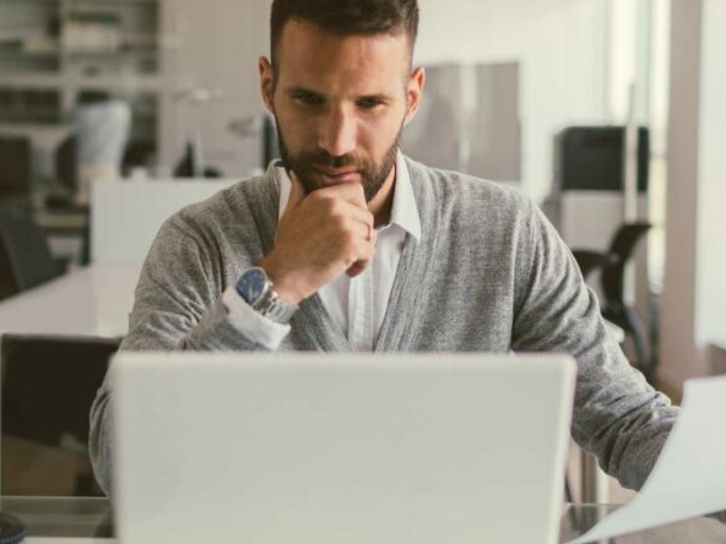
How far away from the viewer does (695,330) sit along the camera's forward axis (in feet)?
19.0

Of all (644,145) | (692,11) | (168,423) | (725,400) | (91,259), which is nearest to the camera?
(168,423)

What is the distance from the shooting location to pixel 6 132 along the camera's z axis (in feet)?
31.3

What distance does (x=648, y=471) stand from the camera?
1.30 m

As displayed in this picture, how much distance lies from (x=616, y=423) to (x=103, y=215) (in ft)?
9.67

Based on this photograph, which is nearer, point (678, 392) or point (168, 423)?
point (168, 423)

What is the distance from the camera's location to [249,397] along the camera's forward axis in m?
0.74

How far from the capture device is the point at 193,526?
773 mm

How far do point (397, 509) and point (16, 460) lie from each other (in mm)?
3798

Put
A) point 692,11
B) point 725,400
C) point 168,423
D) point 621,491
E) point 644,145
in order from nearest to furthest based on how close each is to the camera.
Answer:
point 168,423 < point 725,400 < point 621,491 < point 692,11 < point 644,145

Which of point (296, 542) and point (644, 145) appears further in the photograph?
point (644, 145)

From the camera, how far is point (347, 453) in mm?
758

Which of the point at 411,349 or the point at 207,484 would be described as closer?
the point at 207,484

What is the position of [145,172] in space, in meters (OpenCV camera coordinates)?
(-0.93, -0.43, 5.10)

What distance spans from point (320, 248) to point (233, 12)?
8.77m

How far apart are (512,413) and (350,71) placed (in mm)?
680

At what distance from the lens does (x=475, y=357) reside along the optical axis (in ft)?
2.44

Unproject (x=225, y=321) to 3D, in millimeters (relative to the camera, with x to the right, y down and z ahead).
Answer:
(-131, 47, 1143)

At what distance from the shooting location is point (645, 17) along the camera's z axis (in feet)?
26.4

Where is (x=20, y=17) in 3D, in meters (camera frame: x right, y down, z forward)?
(-2.80, -2.08, 9.67)

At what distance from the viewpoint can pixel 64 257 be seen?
634 cm

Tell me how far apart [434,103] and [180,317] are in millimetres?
4981

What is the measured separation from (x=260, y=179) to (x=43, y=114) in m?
8.59
